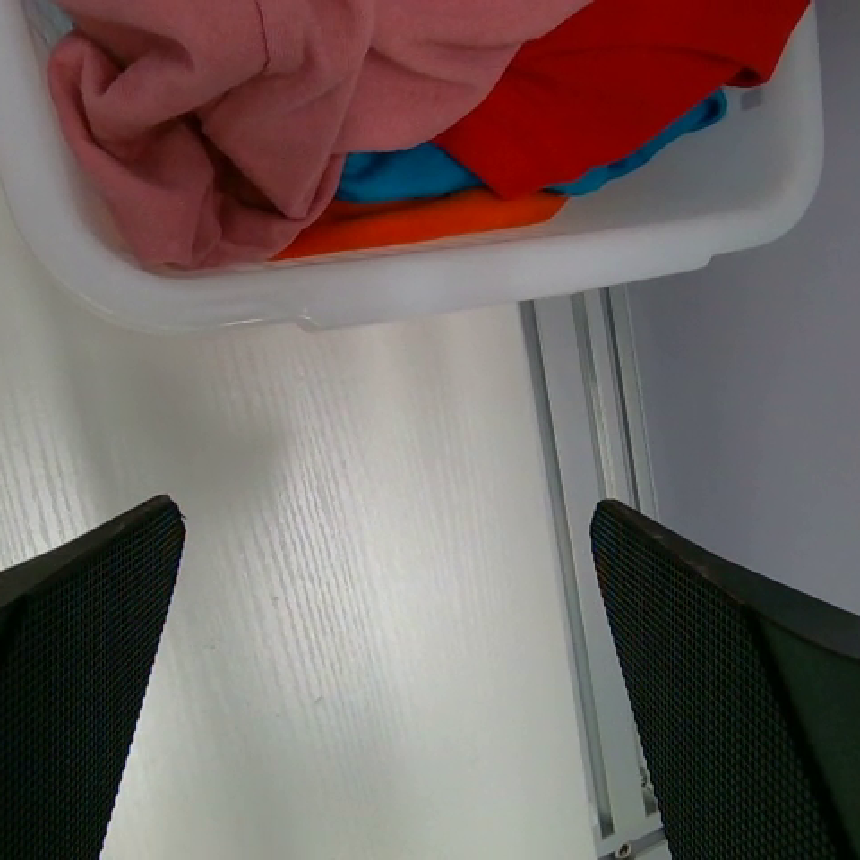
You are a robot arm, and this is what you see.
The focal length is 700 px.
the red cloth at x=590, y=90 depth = 21.6 cm.
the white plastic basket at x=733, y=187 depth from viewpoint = 25.4 cm.
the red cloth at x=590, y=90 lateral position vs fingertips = Right by 6.3 cm.
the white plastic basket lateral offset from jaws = Right by 12.5 cm.
